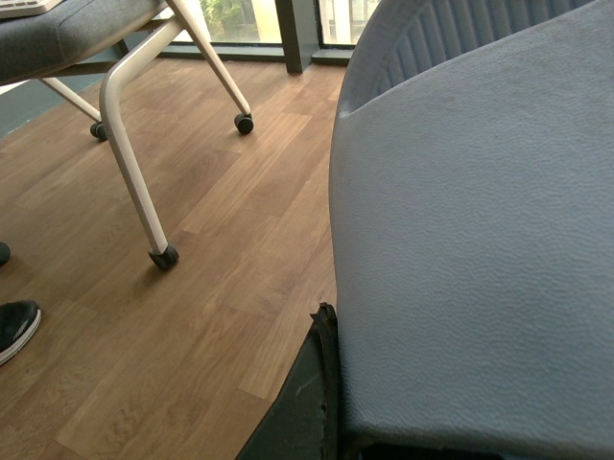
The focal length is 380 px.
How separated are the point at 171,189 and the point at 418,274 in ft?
3.262

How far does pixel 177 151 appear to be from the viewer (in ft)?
3.662

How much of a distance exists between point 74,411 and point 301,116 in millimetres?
927

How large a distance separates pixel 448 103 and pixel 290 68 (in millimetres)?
1456

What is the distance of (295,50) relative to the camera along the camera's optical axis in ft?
4.398

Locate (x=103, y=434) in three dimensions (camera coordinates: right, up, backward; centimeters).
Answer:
(-30.2, -29.7, -56.4)

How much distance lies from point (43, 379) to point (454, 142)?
79.3cm

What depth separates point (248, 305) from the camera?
0.687 m

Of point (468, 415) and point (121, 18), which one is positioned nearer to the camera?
point (468, 415)

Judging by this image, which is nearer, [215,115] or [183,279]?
[183,279]

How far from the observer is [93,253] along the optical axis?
0.856 m

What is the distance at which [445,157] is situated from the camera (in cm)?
6.7

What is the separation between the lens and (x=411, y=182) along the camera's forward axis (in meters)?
0.069

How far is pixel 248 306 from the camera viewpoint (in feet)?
2.249

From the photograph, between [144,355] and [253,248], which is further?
[253,248]

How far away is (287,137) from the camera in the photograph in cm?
108.9

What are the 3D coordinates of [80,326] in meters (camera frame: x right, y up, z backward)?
(-0.426, -0.171, -0.715)
